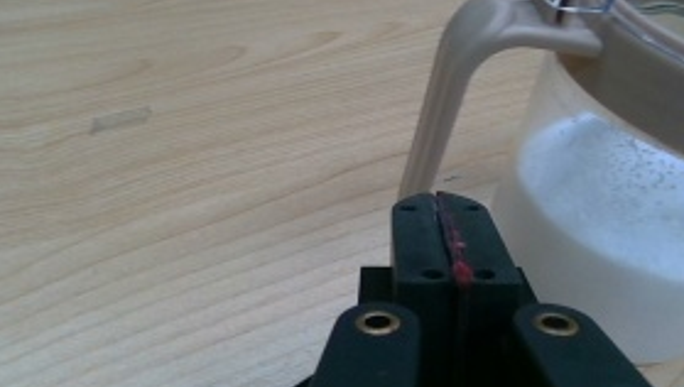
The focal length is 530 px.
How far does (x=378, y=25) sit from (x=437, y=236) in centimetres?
21.5

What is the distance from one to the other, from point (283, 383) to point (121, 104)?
0.457 ft

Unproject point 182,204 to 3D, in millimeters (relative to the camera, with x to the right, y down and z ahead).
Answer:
(-54, 4, 186)

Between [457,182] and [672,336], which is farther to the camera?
[457,182]

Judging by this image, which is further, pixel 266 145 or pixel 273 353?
pixel 266 145

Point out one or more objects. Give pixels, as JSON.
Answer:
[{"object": "beige handle", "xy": [452, 86]}, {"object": "white powder", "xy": [636, 219]}]

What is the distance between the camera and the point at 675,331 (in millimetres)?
138

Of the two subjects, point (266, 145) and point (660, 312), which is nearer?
point (660, 312)

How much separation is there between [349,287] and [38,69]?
17.0 centimetres

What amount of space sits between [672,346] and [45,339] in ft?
0.57

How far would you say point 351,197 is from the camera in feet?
0.63

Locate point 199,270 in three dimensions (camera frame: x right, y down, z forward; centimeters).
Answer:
(-4.3, 2.4, 16.6)

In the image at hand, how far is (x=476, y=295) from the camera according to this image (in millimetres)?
77

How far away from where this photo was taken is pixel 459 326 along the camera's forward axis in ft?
0.26

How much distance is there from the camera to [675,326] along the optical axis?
136 millimetres

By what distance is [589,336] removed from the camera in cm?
6.6

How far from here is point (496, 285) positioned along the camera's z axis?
0.08 m

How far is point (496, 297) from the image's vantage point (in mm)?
77
